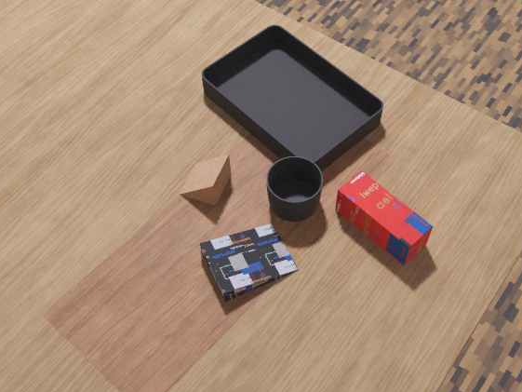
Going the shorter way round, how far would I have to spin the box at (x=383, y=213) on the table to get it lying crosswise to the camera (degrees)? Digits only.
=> 47
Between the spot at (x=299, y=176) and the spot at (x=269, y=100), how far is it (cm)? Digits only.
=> 18.7
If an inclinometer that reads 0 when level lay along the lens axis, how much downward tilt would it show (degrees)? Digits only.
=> 56
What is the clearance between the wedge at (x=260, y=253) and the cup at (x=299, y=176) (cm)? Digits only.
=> 1.5
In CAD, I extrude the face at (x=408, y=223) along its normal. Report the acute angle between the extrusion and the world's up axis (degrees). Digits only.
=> 0
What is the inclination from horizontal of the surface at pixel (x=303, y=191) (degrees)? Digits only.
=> 0
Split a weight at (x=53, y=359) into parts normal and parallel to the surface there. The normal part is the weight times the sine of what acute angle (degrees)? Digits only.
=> 90
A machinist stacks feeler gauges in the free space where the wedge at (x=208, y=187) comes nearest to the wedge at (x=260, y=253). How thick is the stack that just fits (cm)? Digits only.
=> 7.2
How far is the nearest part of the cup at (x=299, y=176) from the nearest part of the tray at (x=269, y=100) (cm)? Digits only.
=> 0.6
